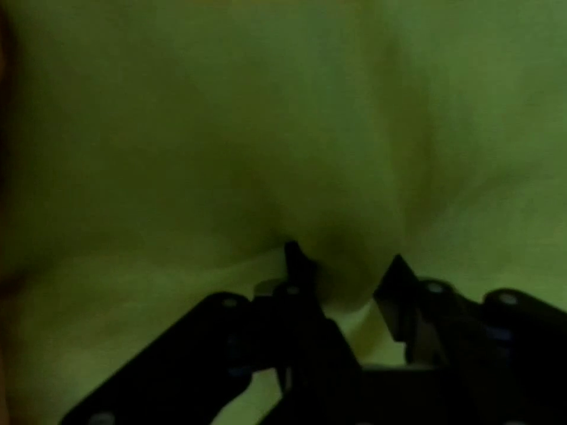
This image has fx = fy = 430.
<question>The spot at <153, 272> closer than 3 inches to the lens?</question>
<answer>Nope.</answer>
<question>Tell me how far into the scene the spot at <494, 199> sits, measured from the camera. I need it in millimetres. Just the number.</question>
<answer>173</answer>
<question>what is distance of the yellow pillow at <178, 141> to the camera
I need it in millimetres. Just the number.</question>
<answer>151</answer>
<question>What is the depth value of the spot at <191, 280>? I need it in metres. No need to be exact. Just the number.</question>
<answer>0.17</answer>
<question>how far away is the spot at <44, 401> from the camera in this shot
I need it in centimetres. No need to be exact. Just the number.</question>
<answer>17</answer>
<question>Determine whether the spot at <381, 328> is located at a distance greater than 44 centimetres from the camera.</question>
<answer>Nope.</answer>
